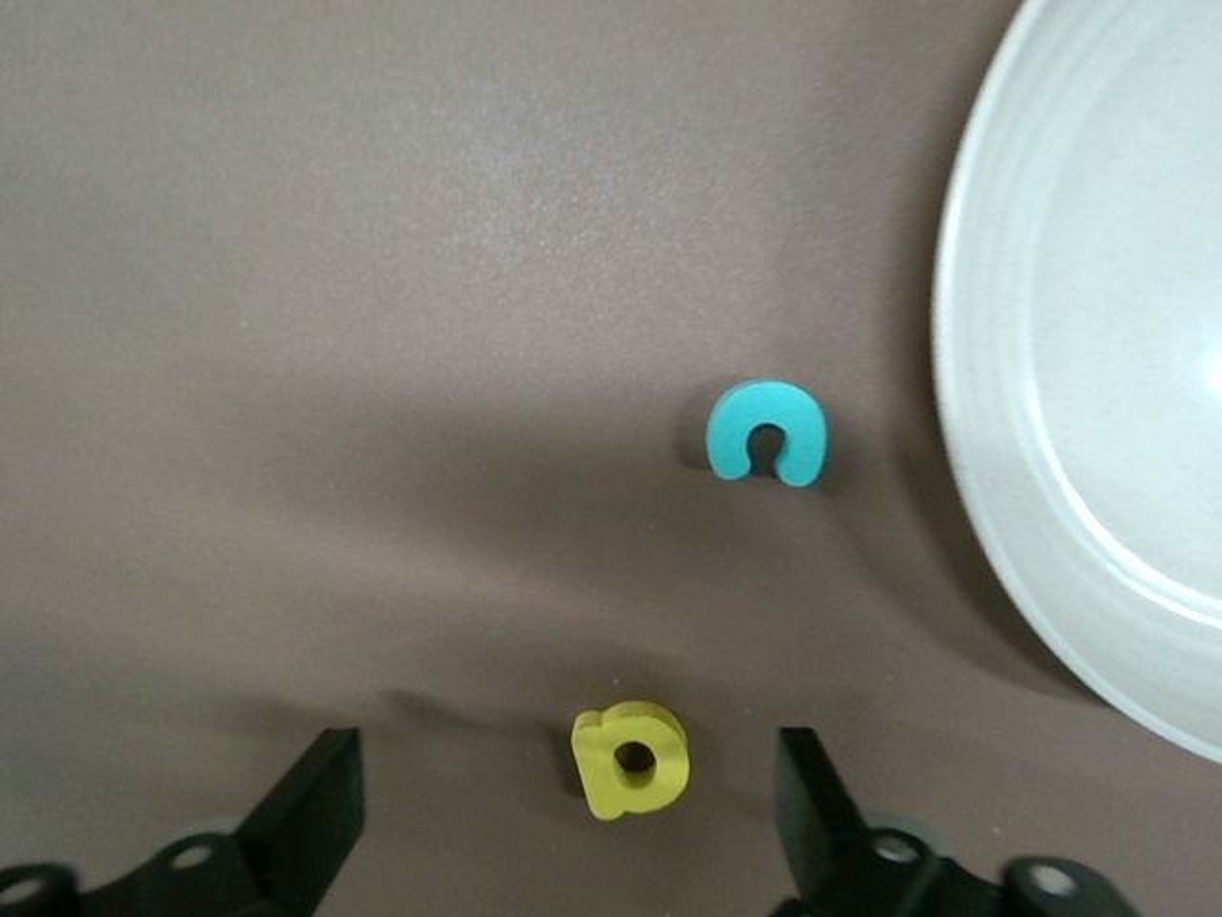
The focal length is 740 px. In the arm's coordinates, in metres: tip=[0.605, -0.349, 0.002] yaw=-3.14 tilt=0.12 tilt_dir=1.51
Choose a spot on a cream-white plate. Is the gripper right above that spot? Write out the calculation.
Cream-white plate: at (1079, 253)
Where the gripper would land: (571, 740)
Offset right in the image ≈ 0.107 m
Offset up in the image ≈ 0.105 m
Image right, in the arm's axes = (cos(yaw), sin(yaw)) = (cos(-3.14), sin(-3.14)) = (-1.000, -0.002)
Image up, in the arm's axes = (-sin(yaw), cos(yaw)) = (0.002, -1.000)
Move = offset right × image right + offset up × image up = 0.107 × (-1.000, -0.002) + 0.105 × (0.002, -1.000) = (-0.107, -0.105) m
Target = tip + move = (0.605, -0.349) + (-0.107, -0.105) = (0.498, -0.454) m
Length of the move = √((-0.107)² + (-0.105)²) = 0.150 m
Lined up (within 0.02 m)? 0.150 ≥ 0.02, so no
